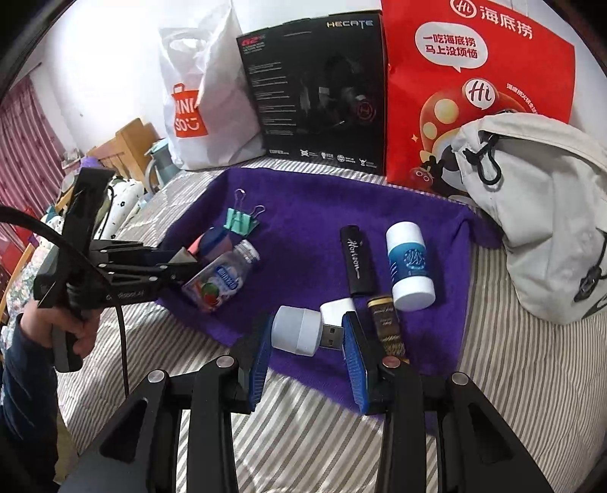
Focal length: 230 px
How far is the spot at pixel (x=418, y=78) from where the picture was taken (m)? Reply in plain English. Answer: The distance between the lens and the spot at pixel (x=418, y=78) is 0.168 meters.
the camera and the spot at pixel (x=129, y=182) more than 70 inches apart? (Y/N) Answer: N
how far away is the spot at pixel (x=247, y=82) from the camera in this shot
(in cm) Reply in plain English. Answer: The distance from the camera to the spot at pixel (x=247, y=82) is 27.9 centimeters.
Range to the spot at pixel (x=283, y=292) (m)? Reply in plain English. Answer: Measured from the camera, the spot at pixel (x=283, y=292) is 0.220 meters away.
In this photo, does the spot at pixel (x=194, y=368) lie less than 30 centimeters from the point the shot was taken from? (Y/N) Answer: Y
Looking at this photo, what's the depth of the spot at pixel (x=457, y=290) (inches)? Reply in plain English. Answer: From the viewpoint of this photo, the spot at pixel (x=457, y=290) is 6.4 inches away.
